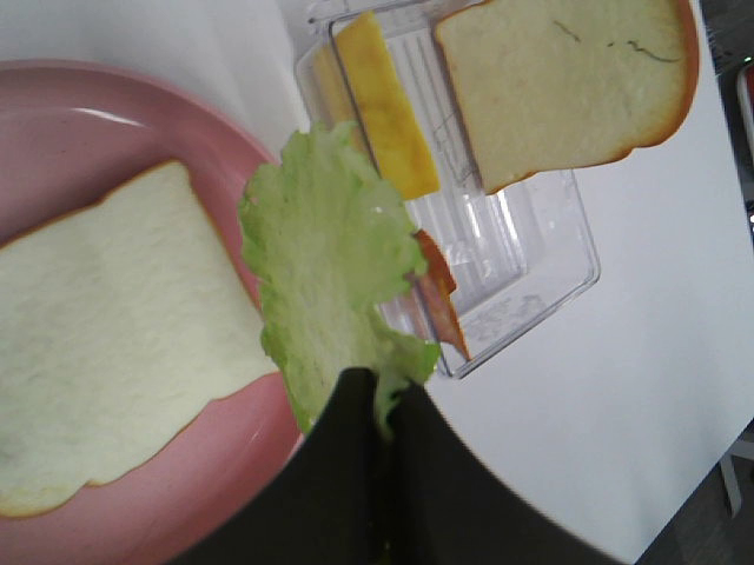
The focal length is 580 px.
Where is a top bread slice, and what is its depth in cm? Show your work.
Pixel: (567, 82)
Endpoints: (459, 104), (696, 42)
Size in the image = √((696 − 459)² + (104 − 42)²) = 245 px
Physical size ≈ 13.3 cm
Depth = focal length × physical size / size in the image = 580 × 13.3 / 245 = 31.5 cm
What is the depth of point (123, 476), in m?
0.239
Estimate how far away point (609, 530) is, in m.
0.450
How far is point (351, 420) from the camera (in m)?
0.093
